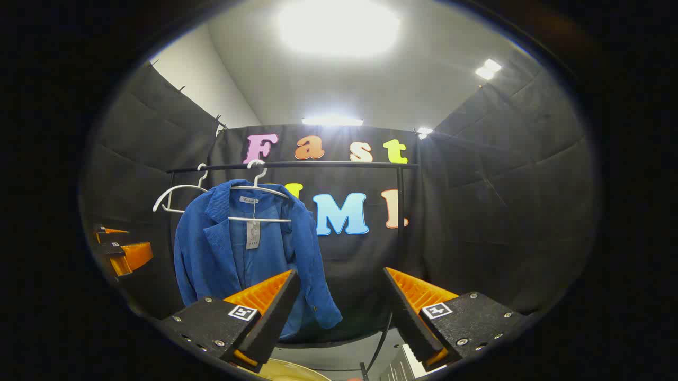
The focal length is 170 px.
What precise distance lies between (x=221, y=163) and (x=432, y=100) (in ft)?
10.28

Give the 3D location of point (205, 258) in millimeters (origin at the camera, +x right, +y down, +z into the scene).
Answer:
(-310, 168, 272)

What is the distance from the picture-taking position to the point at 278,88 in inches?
78.26

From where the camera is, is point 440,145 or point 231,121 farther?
point 231,121

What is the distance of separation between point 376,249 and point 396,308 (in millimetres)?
961

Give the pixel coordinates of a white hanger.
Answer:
(259, 204)

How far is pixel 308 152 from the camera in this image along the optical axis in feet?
3.84

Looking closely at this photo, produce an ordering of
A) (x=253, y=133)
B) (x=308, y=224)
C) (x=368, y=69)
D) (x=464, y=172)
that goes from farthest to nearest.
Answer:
(x=368, y=69), (x=253, y=133), (x=464, y=172), (x=308, y=224)

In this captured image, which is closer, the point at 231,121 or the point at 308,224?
the point at 308,224

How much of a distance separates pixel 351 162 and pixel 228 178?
105.1 centimetres

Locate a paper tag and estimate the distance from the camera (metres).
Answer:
[253,235], 0.404 metres

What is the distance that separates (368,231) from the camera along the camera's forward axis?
102.1 centimetres

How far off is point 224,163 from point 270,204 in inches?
38.09

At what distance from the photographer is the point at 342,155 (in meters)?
1.19

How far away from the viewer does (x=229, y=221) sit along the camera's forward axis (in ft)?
1.18

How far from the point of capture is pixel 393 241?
1.00 metres

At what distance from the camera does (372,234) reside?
101.4 cm

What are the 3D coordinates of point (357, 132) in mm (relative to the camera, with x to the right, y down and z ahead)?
(141, -567, 1281)

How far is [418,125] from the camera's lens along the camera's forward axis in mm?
2912
